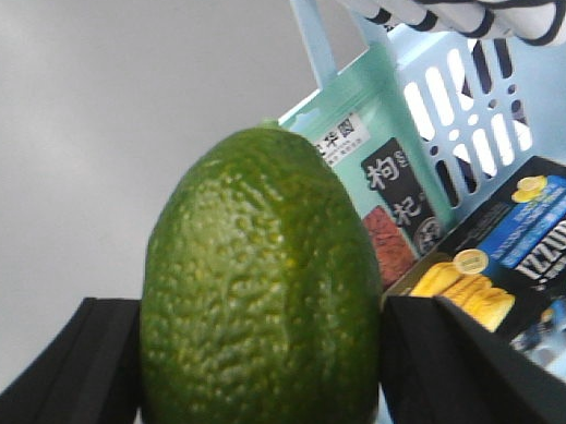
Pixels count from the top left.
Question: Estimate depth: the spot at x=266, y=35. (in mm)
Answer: 1425 mm

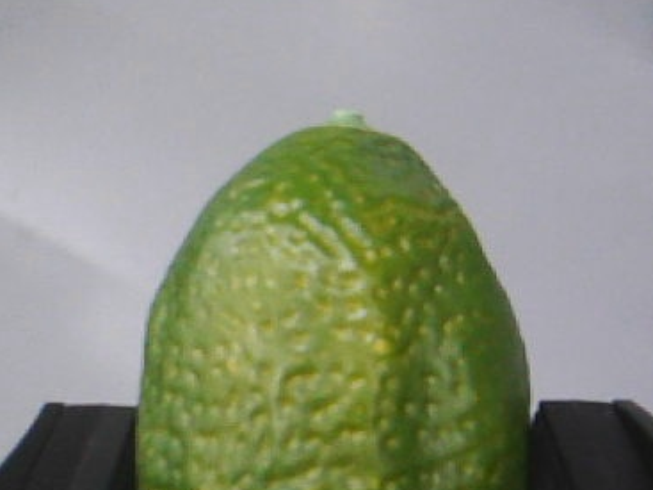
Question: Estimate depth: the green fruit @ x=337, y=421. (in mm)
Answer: 107 mm

